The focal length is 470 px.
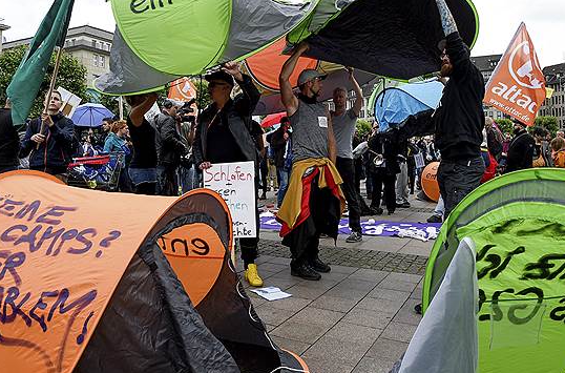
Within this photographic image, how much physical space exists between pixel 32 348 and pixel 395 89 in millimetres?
8306

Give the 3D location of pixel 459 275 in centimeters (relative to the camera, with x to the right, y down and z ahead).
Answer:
(55, 28, 145)

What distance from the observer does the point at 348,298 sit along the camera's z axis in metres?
4.25

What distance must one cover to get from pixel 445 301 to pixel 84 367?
5.05 feet

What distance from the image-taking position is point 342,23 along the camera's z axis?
422 cm

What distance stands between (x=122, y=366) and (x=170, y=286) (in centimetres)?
40

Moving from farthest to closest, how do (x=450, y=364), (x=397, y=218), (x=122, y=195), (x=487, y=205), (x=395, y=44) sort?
(x=397, y=218), (x=395, y=44), (x=122, y=195), (x=487, y=205), (x=450, y=364)

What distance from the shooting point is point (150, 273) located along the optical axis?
7.22 feet

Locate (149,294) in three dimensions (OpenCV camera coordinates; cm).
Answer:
(-62, 50, 220)

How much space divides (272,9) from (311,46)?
1178 mm

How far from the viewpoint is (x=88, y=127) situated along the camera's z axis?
19047mm

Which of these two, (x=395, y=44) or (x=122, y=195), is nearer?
(x=122, y=195)

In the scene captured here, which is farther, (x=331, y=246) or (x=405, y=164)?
(x=405, y=164)

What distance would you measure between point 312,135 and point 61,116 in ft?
10.8

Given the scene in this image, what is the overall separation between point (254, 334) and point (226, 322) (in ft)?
0.72

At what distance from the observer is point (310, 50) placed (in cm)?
461

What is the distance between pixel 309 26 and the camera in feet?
12.4

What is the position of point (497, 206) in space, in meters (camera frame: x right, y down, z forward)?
(0.94, 0.09, 2.02)

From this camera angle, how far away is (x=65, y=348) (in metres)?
2.00

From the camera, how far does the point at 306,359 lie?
301cm

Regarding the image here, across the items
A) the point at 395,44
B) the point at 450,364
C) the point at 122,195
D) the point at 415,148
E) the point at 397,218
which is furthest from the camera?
the point at 415,148

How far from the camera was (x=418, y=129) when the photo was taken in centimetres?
441

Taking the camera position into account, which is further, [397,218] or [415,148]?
[415,148]
